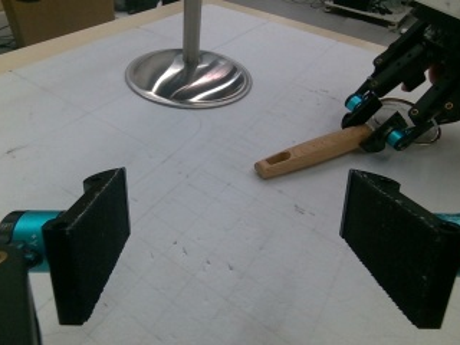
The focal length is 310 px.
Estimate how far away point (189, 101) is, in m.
0.325
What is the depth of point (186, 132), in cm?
29.2
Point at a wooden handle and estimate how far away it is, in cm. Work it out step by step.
Position in the image: (325, 147)
Endpoints: (310, 141), (318, 163)
Size in the image = sqrt((318 - 310)**2 + (163 - 141)**2) = 23 px
Actual size ~ 2.0 cm
Distance = focal length * actual size / size in the image = 310 * 2.0 / 23 = 27.0 cm
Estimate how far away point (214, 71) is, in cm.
37.3
